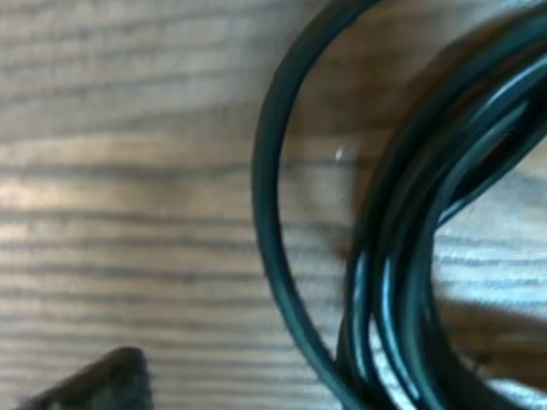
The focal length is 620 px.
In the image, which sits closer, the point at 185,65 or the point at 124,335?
the point at 185,65

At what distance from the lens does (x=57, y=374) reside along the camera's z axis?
14.9 centimetres

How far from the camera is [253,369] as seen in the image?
0.14 metres

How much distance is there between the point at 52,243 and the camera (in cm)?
13.8

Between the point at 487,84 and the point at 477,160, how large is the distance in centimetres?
1.4

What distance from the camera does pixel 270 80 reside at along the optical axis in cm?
11.6

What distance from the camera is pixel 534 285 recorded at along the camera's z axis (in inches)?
4.63

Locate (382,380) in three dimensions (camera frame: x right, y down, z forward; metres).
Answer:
(0.023, 0.036, 0.128)

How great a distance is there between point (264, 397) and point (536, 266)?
65 mm

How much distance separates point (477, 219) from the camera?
11.6cm

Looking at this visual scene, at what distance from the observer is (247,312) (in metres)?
0.13

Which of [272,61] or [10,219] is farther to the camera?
[10,219]

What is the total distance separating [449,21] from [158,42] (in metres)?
0.05

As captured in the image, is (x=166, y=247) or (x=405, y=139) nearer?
(x=405, y=139)

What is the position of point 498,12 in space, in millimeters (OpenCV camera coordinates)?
(39, -34, 102)

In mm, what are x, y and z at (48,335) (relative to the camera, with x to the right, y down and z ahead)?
(-47, 28, 147)

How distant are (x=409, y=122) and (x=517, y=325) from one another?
0.05 metres

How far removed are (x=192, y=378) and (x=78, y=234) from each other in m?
0.04

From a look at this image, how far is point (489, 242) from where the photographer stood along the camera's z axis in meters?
0.12

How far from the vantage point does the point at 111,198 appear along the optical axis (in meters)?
0.13

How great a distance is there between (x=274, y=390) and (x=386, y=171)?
57 mm
